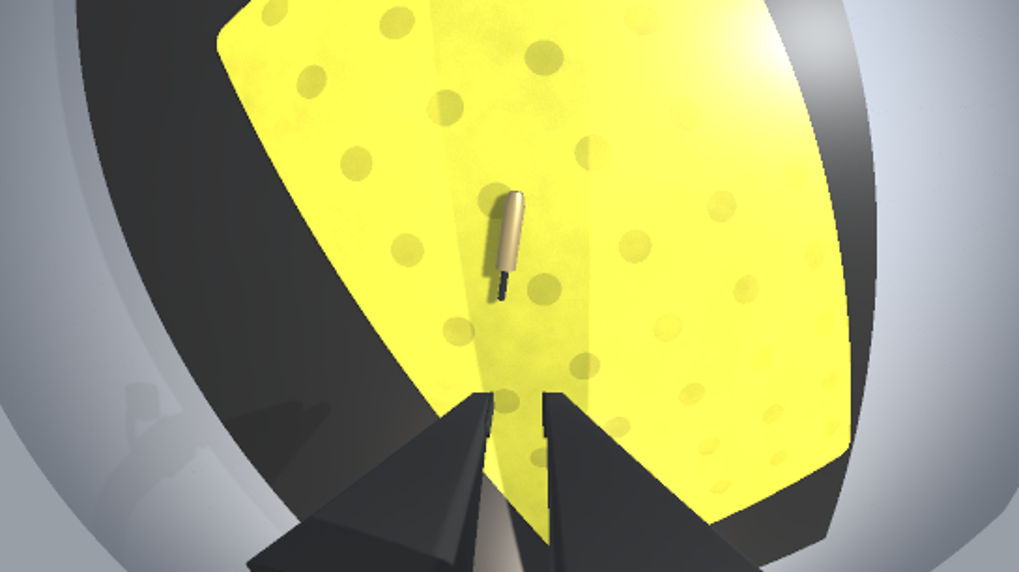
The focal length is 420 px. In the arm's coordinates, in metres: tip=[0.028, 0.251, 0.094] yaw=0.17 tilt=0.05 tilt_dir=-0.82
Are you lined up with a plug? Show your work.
Plug: pixel (509, 238)
Going straight down, the gripper lands at: (520, 275)
Error right in the picture: about -0.005 m
Error up in the picture: about 0.023 m
Picture right, in the arm's axes = (cos(yaw), sin(yaw)) = (cos(0.17), sin(0.17)) = (0.986, 0.169)
Picture up, in the arm's axes = (-sin(yaw), cos(yaw)) = (-0.169, 0.986)
Move = error right * picture right + error up * picture up = -0.005 * (0.986, 0.169) + 0.023 * (-0.169, 0.986) = (-0.009, 0.022) m
New position = tip + move = (0.028, 0.251) + (-0.009, 0.022) = (0.019, 0.273) m
Length of the move = sqrt((-0.009)^2 + 0.022^2) = 0.024 m
Lined up (within 0.02 m)? 0.024 >= 0.02, so no
